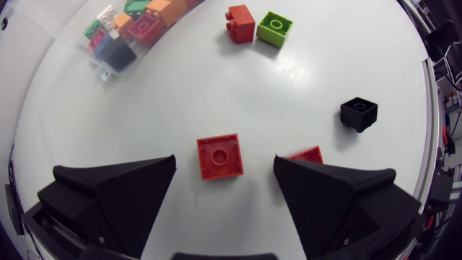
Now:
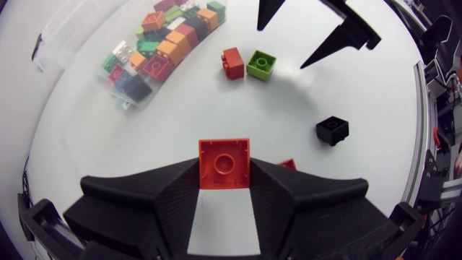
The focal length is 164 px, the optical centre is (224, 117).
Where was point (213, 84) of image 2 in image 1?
[213, 48]
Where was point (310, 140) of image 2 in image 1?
[332, 124]
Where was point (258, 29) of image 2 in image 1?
out of view
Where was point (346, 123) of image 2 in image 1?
[376, 105]
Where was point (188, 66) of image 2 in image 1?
[183, 28]
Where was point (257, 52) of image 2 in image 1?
[270, 13]
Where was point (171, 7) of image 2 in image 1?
out of view
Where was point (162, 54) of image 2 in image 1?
[152, 12]
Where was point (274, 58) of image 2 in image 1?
[291, 22]
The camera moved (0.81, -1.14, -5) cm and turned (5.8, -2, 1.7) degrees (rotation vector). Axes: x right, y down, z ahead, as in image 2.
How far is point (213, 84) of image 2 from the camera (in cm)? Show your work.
In image 1: (213, 48)
Lens distortion: too large to triangulate
Estimated depth ≈ 22.6 cm
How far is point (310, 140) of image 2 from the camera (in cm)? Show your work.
In image 1: (332, 124)
Lens distortion: too large to triangulate
Estimated depth ≈ 18.7 cm
